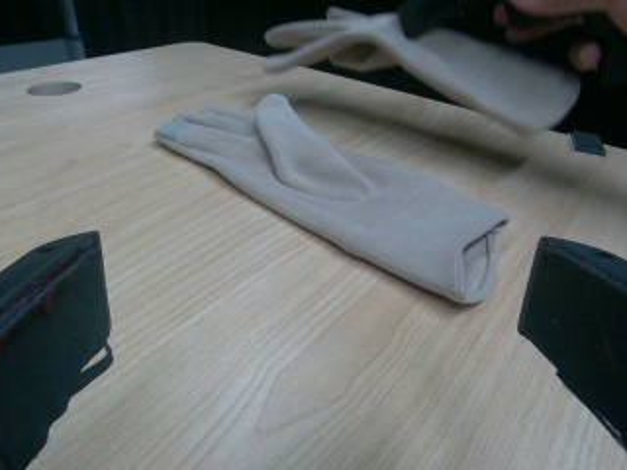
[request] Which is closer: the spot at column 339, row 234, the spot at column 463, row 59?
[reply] the spot at column 339, row 234
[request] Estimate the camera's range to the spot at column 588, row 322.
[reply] 3.0 inches
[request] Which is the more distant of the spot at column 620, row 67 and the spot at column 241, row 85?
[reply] the spot at column 241, row 85
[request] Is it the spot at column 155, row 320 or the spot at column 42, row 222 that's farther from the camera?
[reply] the spot at column 42, row 222
